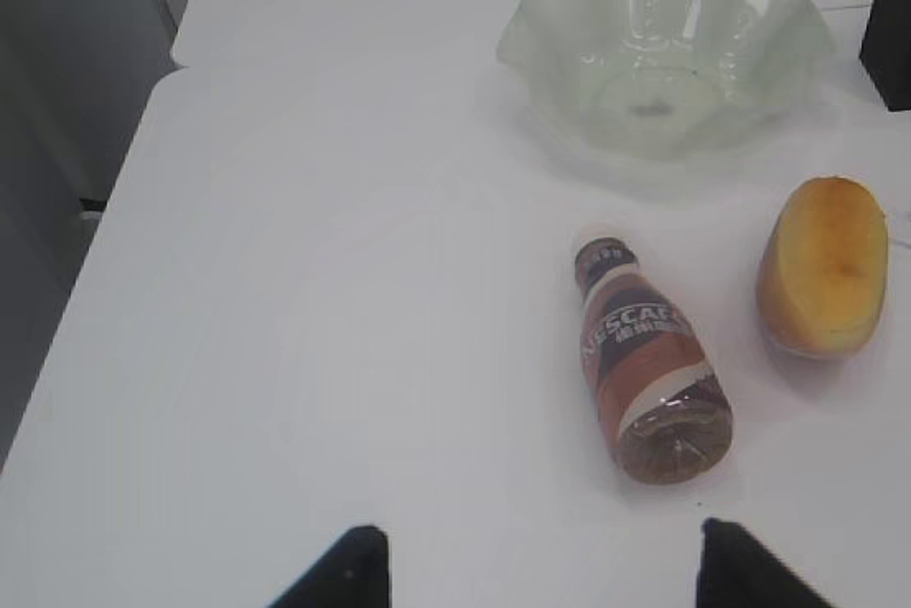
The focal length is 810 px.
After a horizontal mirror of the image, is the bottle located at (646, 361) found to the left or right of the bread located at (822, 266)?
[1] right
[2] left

1

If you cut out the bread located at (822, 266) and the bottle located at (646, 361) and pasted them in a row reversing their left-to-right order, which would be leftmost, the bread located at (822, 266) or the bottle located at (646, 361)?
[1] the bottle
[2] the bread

2

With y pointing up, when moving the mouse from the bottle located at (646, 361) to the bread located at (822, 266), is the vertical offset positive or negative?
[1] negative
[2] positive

2

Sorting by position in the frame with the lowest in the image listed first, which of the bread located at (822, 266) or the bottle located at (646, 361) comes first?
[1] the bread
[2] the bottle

2

